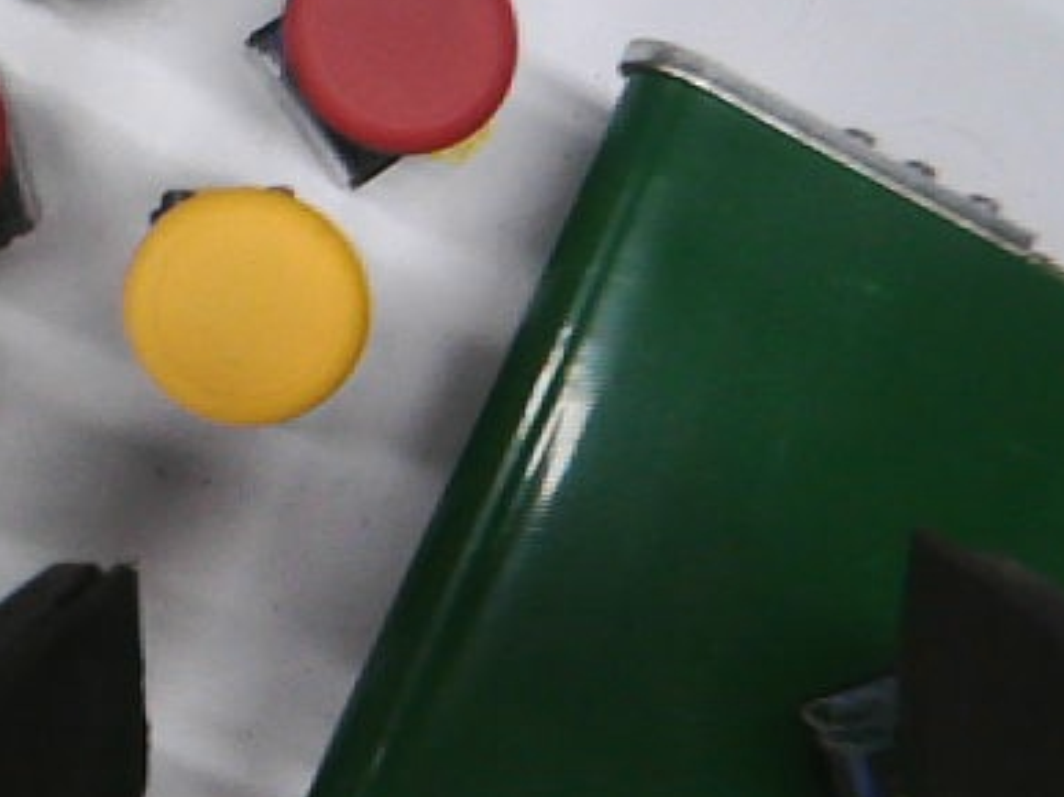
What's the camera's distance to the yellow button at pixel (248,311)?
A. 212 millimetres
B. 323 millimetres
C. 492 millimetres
A
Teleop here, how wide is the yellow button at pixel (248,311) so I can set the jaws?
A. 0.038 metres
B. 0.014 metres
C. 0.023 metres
A
